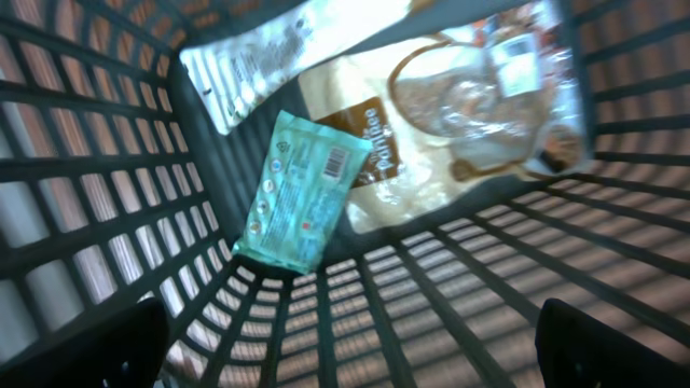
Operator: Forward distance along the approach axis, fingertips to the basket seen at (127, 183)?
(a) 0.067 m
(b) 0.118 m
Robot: (b)
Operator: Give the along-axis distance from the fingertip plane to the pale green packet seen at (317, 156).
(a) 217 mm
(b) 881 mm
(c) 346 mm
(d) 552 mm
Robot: (a)
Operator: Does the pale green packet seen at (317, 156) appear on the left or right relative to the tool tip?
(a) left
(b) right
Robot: (a)
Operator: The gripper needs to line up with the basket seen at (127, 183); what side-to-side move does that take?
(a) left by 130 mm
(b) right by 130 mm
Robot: (a)
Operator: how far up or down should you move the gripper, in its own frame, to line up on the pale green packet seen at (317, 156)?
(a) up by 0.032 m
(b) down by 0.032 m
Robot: (b)
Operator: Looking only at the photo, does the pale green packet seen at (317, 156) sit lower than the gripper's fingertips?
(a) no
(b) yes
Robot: (a)
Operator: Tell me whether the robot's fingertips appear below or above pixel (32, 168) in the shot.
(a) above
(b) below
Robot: (b)
